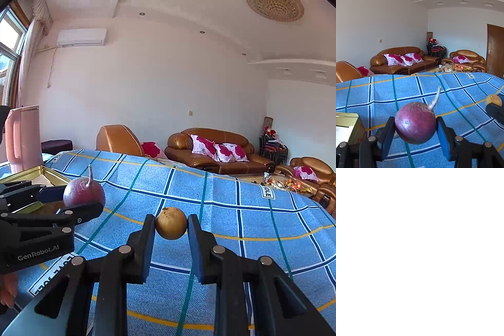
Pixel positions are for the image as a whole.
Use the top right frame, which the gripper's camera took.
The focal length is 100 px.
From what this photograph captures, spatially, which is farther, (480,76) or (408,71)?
(408,71)

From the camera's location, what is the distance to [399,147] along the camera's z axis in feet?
0.52

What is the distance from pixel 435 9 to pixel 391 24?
2409mm

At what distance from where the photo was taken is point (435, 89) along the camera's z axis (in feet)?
1.04

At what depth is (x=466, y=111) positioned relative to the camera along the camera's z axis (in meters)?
0.25

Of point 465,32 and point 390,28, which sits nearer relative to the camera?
point 390,28

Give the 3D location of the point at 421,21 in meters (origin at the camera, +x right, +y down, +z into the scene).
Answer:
(0.096, -2.587, 3.665)

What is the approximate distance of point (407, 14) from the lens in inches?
118.27

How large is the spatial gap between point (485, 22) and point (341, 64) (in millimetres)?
4523

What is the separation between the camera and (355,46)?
195.9cm

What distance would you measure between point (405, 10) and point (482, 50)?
10.357 ft

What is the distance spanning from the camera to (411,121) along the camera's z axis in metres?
0.09

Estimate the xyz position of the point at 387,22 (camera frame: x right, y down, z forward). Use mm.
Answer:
(-921, -1822, 2488)

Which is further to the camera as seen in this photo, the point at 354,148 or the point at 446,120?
the point at 446,120

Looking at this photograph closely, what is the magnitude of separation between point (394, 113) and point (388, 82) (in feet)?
0.36

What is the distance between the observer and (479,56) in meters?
3.16

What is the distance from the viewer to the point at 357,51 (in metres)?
2.04
